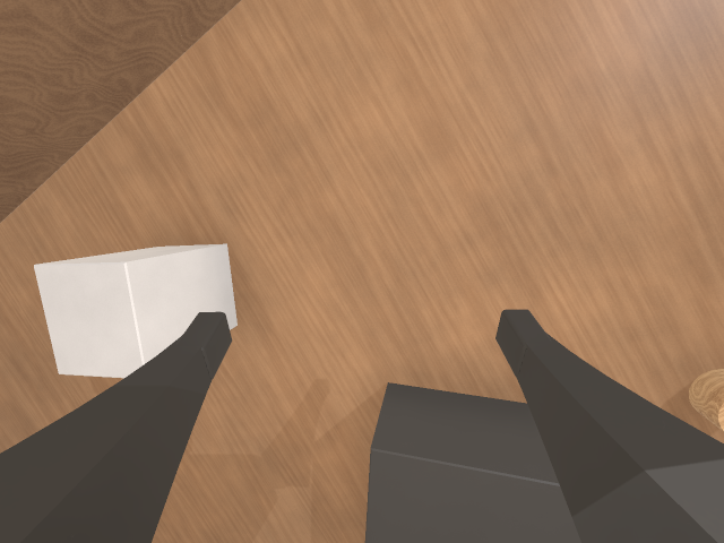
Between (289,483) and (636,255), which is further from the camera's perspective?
(289,483)

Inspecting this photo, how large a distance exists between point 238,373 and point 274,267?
99 mm

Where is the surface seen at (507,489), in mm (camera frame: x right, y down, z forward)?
(74, 111, 172)

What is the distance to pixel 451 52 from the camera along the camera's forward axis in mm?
205

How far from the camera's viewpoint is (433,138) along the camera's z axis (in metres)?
0.216

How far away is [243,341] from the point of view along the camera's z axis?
274mm

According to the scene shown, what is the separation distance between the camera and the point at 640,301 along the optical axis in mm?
209

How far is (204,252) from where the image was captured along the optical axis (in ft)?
0.767

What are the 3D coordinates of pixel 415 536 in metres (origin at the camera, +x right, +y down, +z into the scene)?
(0.030, 0.148, 0.188)

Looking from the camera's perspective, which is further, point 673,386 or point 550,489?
point 673,386

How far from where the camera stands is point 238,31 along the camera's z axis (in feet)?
0.753

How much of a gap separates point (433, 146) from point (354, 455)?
0.792ft

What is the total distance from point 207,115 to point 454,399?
0.269 metres

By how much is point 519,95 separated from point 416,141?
0.213 ft

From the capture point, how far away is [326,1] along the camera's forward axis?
8.45 inches

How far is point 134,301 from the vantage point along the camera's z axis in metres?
0.179

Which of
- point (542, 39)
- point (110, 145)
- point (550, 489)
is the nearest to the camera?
point (550, 489)
